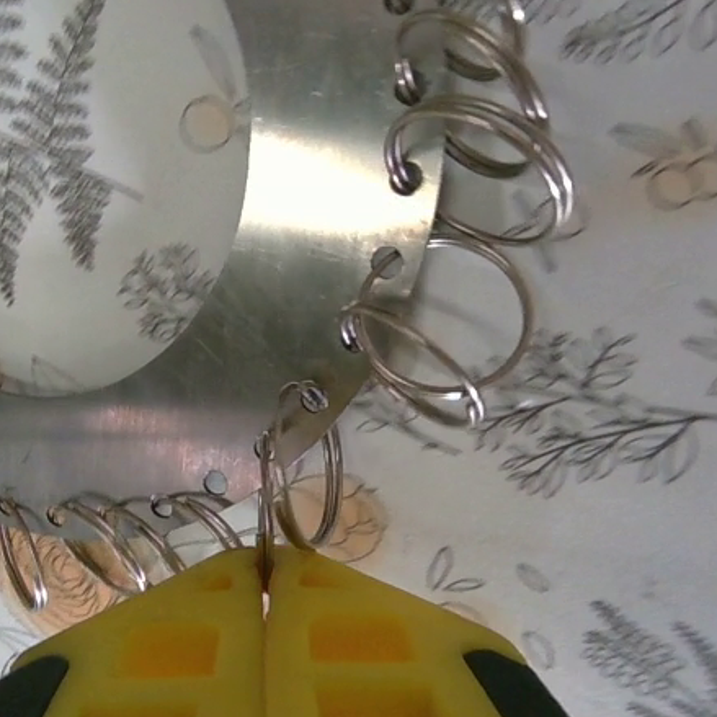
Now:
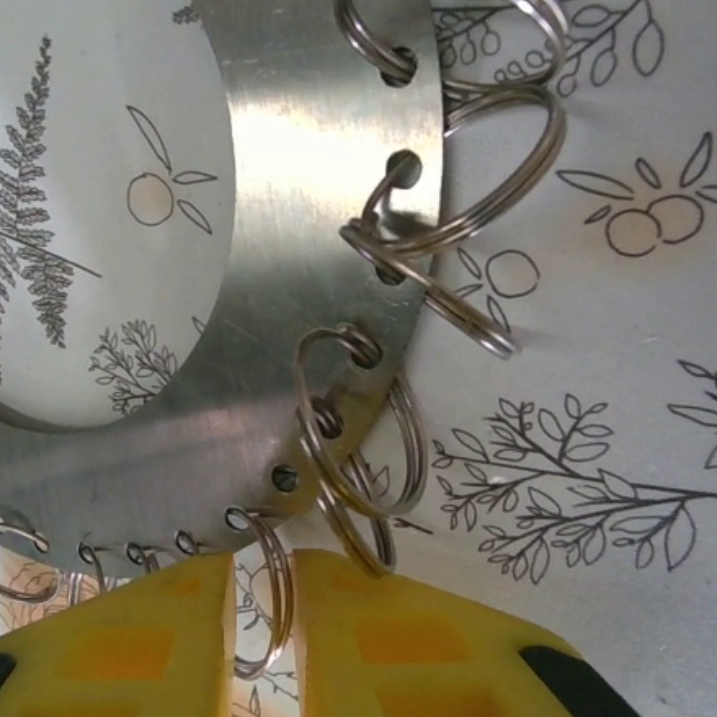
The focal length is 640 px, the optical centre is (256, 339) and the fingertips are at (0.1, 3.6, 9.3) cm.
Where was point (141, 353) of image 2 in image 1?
[179, 277]
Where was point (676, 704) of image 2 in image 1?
[661, 597]
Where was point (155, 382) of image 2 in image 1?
[191, 308]
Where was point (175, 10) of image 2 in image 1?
out of view
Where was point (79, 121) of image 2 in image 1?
[135, 38]
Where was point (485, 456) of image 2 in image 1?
[516, 383]
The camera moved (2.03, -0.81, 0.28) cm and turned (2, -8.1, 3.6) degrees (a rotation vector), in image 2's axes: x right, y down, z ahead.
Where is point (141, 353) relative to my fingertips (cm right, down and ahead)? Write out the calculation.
Match in image 1: (179, 277)
Lens distortion: small
With the camera's turn undone = (179, 277) rotated by (-2, 8.1, -3.6) degrees = (267, 302)
Disparity in x = 267 - 141 = 126 px
Pixels from centre = 267 - 256 = 11 px
Depth = (focal length * move right - pixels from centre * move ahead) / disparity = (640 * 2.03 - 11 * 0.28) / 126 = (1299.2 - 3.08) / 126 = 1296.12 / 126 = 10.3 cm
Right of the camera = (x - centre x) * depth / focal length = (141 - 256) * 10.3 / 640 = -1.9 cm
Down from the camera = (y - centre y) * depth / focal length = (353 - 339) * 10.3 / 640 = 0.2 cm
Offset = (right, down, depth) - fingertips = (-1.9, 0.2, 10.3) - (0.1, 3.6, 9.3) = (-2.0, -3.4, 1.0) cm
Between the fingers? no
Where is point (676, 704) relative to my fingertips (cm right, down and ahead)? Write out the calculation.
Match in image 1: (661, 597)
Lens distortion: small
With the camera's turn undone = (661, 597) rotated by (-2, 8.1, -3.6) degrees = (828, 622)
Disparity in x = 828 - 676 = 152 px
Pixels from centre = 828 - 256 = 572 px
Depth = (focal length * move right - pixels from centre * move ahead) / disparity = (640 * 2.03 - 572 * 0.28) / 152 = (1299.2 - 160.16) / 152 = 1139.04 / 152 = 7.5 cm
Right of the camera = (x - centre x) * depth / focal length = (676 - 256) * 7.5 / 640 = 4.9 cm
Down from the camera = (y - centre y) * depth / focal length = (704 - 339) * 7.5 / 640 = 4.3 cm
Offset = (right, down, depth) - fingertips = (4.9, 4.3, 7.5) - (0.1, 3.6, 9.3) = (4.8, 0.7, -1.8) cm
Between the fingers? maybe
